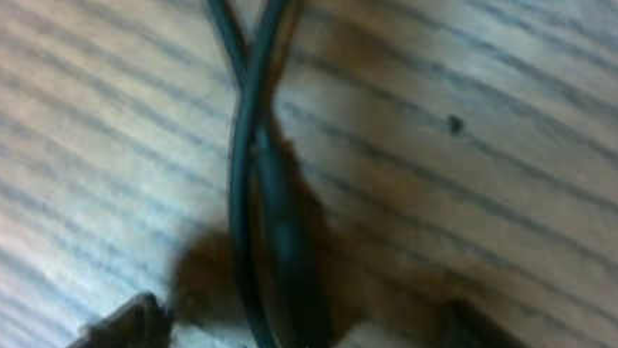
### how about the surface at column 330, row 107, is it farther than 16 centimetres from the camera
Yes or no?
No.

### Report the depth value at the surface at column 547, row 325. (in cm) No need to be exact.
10 centimetres.

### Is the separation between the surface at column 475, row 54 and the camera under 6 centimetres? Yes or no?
No.

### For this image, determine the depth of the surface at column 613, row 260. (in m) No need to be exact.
0.09 metres.

